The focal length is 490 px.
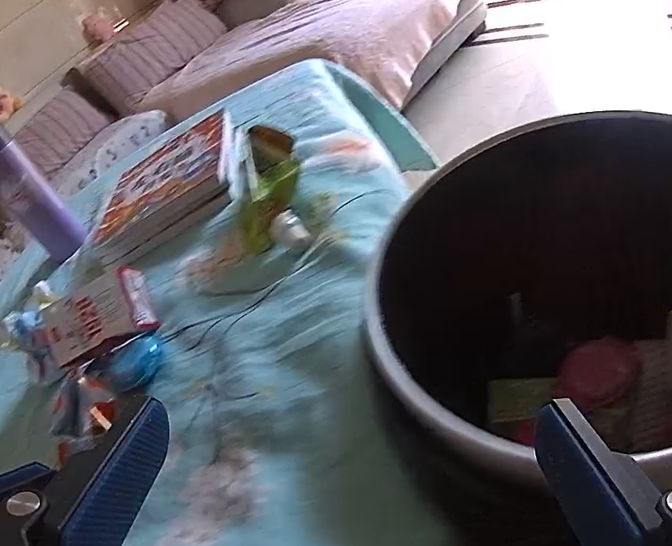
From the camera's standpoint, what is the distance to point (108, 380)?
11.34 inches

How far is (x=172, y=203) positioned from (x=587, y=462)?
40.4 centimetres

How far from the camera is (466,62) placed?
1582mm

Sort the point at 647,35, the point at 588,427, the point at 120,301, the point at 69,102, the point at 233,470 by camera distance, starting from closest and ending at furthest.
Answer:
1. the point at 588,427
2. the point at 233,470
3. the point at 120,301
4. the point at 647,35
5. the point at 69,102

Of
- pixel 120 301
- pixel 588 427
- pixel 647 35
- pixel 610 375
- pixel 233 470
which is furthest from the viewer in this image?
pixel 647 35

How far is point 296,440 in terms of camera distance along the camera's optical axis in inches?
8.13

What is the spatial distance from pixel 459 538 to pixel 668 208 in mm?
199

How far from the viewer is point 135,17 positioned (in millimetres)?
2246

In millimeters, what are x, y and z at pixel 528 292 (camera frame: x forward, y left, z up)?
(274, -113, -12)

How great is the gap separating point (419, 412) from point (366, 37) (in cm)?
124.3

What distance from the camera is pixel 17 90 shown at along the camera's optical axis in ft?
6.22

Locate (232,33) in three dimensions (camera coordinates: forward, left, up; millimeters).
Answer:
(2003, 473, 1076)

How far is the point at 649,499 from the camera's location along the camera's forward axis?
67 millimetres

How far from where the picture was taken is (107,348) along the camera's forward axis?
1.028 ft

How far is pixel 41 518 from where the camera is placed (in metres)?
0.07

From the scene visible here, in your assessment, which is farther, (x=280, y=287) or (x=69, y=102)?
(x=69, y=102)

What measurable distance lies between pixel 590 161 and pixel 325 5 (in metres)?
1.55

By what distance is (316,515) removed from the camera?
174mm

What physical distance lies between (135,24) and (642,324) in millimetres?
2502

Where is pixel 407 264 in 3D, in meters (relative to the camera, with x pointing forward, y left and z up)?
(0.229, -0.033, 0.004)

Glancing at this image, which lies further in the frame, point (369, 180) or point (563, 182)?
point (369, 180)

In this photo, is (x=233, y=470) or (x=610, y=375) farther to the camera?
(x=610, y=375)

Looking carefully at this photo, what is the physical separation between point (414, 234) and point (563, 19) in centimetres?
179.0
